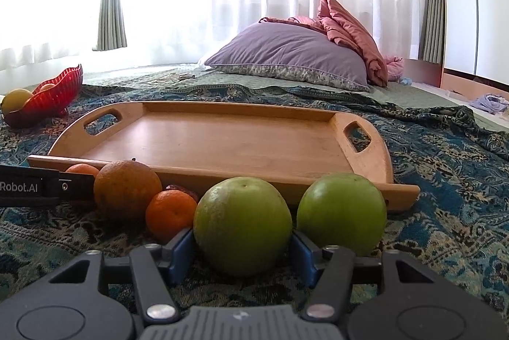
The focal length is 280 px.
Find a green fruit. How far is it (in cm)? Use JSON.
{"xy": [242, 228], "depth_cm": 11.3}
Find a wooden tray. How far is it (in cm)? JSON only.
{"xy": [195, 144], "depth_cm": 31.3}
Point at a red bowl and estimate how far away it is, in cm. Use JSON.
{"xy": [46, 104], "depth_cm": 41.8}
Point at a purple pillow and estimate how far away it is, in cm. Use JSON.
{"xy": [268, 49], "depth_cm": 101.3}
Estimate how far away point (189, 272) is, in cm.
14.5
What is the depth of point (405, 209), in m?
0.191
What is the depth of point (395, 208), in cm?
19.2
